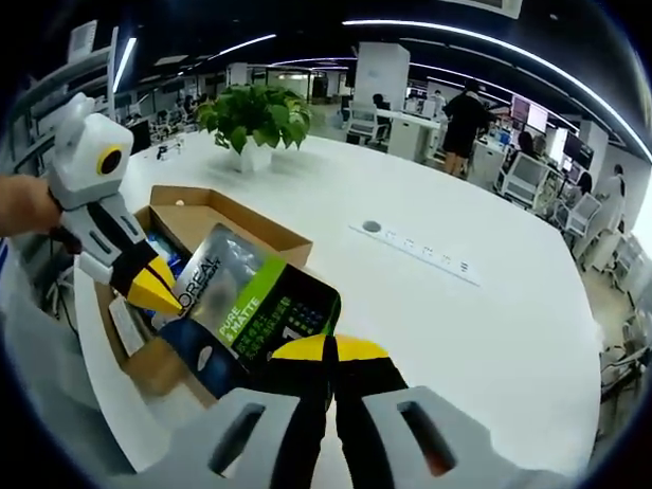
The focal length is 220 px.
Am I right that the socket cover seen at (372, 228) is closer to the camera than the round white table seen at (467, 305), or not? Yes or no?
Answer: no
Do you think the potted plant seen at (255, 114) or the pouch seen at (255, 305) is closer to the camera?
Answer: The pouch is nearer the lens.
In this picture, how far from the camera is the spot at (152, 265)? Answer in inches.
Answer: Around 6 inches.
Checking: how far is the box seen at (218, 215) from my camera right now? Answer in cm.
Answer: The camera is 43 centimetres from the box seen at (218, 215).
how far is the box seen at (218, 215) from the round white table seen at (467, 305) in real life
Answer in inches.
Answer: ~20 inches
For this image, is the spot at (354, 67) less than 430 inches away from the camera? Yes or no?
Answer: yes
